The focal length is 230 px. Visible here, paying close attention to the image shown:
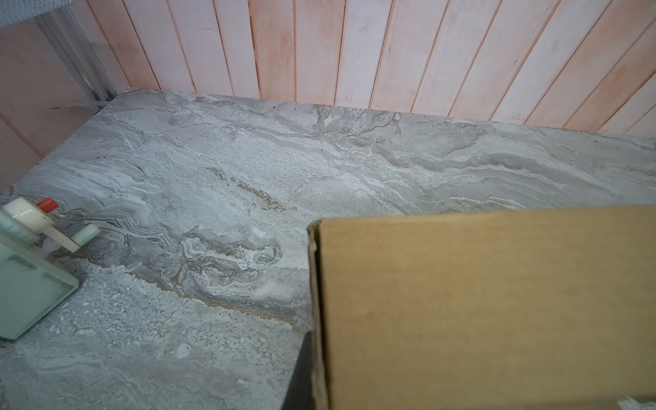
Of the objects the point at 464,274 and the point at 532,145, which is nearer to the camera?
the point at 464,274

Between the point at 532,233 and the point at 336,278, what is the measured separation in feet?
0.207

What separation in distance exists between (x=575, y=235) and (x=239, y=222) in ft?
0.830

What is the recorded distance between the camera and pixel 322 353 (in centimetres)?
5.3

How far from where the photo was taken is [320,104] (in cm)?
42.8

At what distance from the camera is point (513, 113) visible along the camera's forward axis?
0.416 m

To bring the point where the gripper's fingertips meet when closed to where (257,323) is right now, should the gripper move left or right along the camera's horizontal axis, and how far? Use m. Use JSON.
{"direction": "left", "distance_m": 0.054}

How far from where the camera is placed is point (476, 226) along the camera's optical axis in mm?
73

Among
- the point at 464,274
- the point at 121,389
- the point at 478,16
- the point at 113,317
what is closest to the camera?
the point at 464,274

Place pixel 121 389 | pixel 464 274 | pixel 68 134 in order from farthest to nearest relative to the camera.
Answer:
pixel 68 134, pixel 121 389, pixel 464 274

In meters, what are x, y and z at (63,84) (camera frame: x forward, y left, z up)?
(0.370, 0.414, 0.192)

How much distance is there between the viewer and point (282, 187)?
0.960 ft

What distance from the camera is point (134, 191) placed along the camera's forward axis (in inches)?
10.87

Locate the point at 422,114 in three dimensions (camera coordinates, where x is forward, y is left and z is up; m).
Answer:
(0.417, -0.184, 0.163)

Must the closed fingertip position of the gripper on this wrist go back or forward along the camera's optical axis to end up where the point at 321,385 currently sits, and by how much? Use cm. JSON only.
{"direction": "back", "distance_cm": 4.5}

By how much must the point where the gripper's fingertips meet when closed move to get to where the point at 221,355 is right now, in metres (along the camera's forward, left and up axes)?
(0.089, 0.078, -0.056)

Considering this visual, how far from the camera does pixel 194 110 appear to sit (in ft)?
1.264

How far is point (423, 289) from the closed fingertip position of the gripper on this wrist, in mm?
53

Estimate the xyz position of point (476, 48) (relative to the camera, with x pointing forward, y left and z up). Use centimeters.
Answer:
(35.3, -23.8, 23.4)

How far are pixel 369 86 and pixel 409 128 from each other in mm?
99

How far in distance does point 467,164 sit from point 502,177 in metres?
0.048

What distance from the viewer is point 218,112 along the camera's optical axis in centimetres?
38.4

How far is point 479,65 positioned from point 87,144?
1.954ft

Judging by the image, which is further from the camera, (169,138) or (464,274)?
(169,138)

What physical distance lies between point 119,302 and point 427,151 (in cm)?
40.5

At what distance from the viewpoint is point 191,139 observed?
33.9 centimetres

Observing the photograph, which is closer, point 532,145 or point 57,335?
point 57,335
